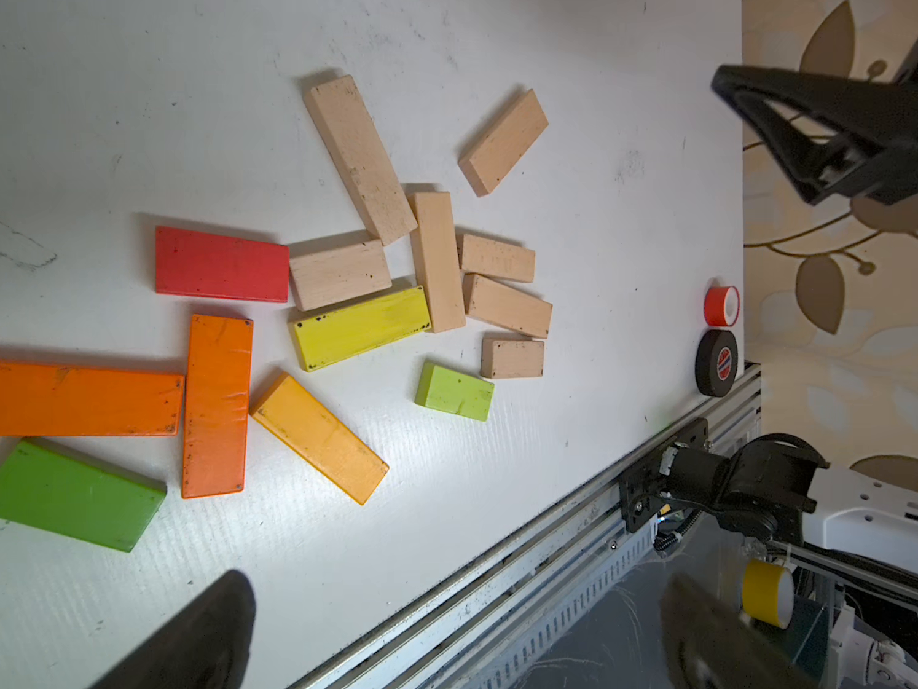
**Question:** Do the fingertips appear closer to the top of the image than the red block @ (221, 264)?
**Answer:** no

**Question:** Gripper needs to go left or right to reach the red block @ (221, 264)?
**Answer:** left

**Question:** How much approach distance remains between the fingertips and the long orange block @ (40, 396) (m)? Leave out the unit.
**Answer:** 0.087

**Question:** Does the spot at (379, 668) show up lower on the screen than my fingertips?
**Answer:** yes

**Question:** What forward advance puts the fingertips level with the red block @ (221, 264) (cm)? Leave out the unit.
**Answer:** 14.4

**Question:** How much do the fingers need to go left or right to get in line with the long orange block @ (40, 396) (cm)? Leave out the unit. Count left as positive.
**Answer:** 17.7

